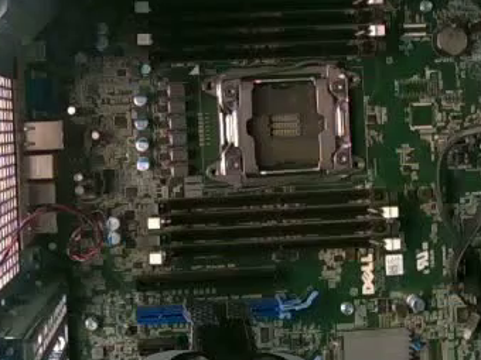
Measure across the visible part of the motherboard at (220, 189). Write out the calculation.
Physical size ≈ 25.9 cm
Edges: (29, 186), (434, 193)
Size in pixels = sqrt((434 - 29)^2 + (193 - 186)^2) = 405 px
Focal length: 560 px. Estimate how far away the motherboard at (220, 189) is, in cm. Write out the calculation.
Distance = focal length * physical size / size in pixels = 560 * 25.9 / 405 = 35.8 cm
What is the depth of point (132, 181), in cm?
36.0
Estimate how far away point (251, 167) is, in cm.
35.4
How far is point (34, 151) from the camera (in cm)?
33.2
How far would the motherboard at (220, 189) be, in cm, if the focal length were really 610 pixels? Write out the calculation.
Distance = focal length * physical size / size in pixels = 610 * 25.9 / 405 = 39.0 cm
